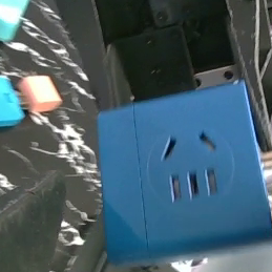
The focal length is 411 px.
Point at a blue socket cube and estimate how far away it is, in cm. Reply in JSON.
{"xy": [183, 176], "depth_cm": 13.4}
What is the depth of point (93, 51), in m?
0.203
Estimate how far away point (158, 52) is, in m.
0.233
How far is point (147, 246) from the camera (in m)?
0.129
